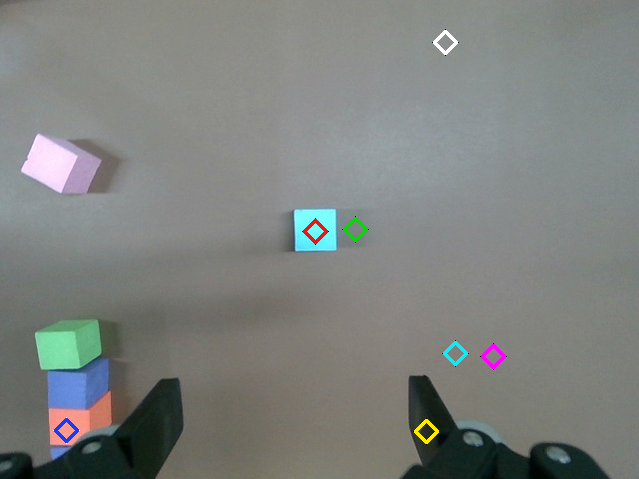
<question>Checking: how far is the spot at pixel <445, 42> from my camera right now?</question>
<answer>In camera coordinates, the spot at pixel <445, 42> has a depth of 57.4 centimeters.</answer>
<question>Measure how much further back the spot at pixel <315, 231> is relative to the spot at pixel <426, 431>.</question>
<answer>With the spot at pixel <426, 431> set to zero depth, the spot at pixel <315, 231> sits at 42.2 centimeters.</answer>
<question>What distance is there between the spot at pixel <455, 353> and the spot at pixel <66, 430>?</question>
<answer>The real-world distance between the spot at pixel <455, 353> and the spot at pixel <66, 430> is approximately 61.8 centimeters.</answer>
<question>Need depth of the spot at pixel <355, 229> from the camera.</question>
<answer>The distance between the lens and the spot at pixel <355, 229> is 60.6 centimeters.</answer>
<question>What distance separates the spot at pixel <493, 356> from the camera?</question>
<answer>The spot at pixel <493, 356> sits 62.7 centimeters from the camera.</answer>
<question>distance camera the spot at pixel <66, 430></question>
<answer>The spot at pixel <66, 430> sits 58.2 centimeters from the camera.</answer>
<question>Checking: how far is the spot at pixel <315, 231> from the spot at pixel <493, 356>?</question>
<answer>Straight-line distance, the spot at pixel <315, 231> to the spot at pixel <493, 356>: 36.3 centimeters.</answer>
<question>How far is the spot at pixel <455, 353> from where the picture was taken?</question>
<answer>The spot at pixel <455, 353> is at a depth of 62.7 centimeters.</answer>
